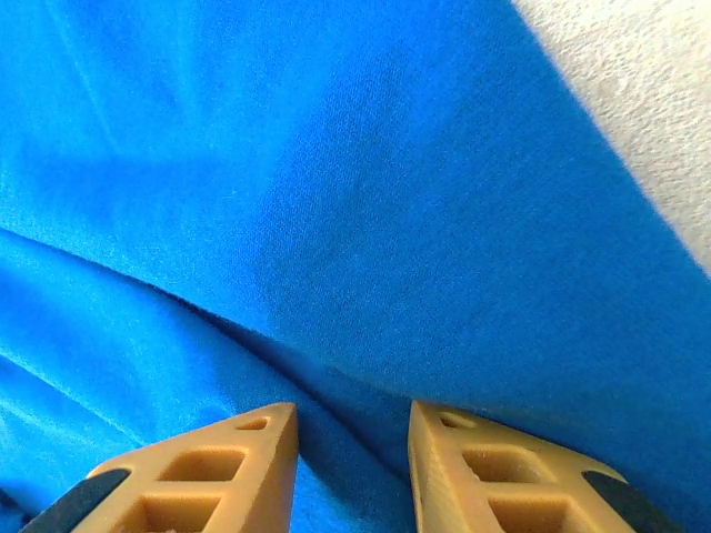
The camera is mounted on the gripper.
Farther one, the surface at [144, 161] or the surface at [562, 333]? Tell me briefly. Probably the surface at [144, 161].
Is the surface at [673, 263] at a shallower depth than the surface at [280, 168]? Yes.
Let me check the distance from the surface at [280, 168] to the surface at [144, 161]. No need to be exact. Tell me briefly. Best guess: 5 cm.
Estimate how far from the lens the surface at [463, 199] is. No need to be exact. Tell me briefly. It's about 7 cm away.
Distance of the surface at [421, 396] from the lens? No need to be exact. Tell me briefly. It's roughly 9 cm from the lens.
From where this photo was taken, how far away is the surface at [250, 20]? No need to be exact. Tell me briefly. Close to 8 cm.
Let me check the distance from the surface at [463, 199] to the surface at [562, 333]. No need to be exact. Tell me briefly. Approximately 3 cm.
